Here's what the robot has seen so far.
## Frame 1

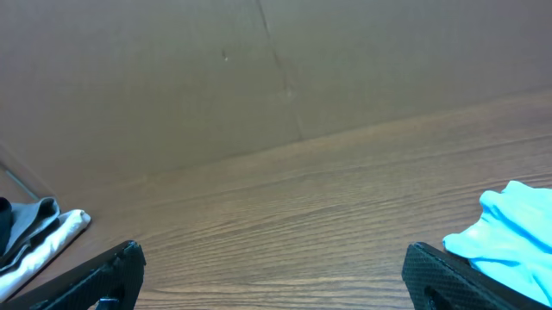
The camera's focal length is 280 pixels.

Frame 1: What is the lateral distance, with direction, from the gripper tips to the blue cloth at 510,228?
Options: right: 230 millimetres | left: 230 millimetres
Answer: right: 230 millimetres
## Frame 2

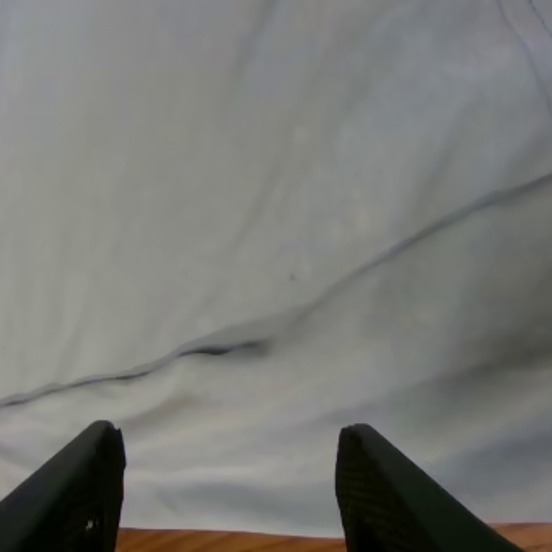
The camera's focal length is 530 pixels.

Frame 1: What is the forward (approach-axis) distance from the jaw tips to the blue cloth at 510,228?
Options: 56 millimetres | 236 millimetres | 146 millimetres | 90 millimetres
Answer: 146 millimetres
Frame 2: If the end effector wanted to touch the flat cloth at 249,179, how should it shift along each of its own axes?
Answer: right: 8 millimetres; up: 13 millimetres; forward: 129 millimetres
